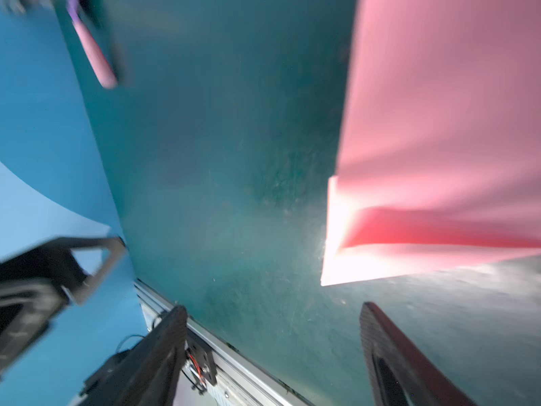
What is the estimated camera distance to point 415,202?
0.127 m

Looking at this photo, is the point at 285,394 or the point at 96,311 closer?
the point at 285,394

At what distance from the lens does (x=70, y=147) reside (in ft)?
1.865

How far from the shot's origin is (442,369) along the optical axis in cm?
14.5

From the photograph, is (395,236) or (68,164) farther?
(68,164)

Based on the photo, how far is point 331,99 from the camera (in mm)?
141

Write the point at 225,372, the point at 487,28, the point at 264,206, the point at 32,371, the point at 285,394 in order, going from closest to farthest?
the point at 487,28
the point at 264,206
the point at 285,394
the point at 225,372
the point at 32,371

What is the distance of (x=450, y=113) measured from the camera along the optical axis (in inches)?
4.17

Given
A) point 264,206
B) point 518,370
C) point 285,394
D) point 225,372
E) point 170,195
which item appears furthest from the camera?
point 225,372

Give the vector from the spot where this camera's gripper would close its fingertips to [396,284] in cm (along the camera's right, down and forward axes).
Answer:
(8.2, 0.3, 5.1)

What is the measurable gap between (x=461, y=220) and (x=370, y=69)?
0.087 m

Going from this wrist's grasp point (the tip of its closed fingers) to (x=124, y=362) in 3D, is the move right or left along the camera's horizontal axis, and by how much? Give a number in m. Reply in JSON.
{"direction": "left", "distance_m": 0.040}

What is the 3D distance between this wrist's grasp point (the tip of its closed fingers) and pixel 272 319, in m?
0.170

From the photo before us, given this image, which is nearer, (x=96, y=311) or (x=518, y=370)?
(x=518, y=370)

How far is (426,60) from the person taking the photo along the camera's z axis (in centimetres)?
10.6

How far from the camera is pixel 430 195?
122mm

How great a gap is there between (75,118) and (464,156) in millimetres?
776

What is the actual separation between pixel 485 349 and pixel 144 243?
543 mm

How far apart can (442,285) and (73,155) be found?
76.4 centimetres

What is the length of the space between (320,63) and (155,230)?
0.408 metres

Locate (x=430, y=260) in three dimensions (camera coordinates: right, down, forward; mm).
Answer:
(90, 30, 131)

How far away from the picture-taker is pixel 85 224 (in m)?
0.598

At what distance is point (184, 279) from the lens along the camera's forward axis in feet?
1.305

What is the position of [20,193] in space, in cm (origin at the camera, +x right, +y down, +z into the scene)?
(-57.7, -2.2, 51.8)

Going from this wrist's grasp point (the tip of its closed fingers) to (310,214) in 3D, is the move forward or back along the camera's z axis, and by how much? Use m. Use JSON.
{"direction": "forward", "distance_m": 0.080}

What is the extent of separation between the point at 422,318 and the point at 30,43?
87.2cm

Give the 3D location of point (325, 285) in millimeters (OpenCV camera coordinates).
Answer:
(44, 62, 189)
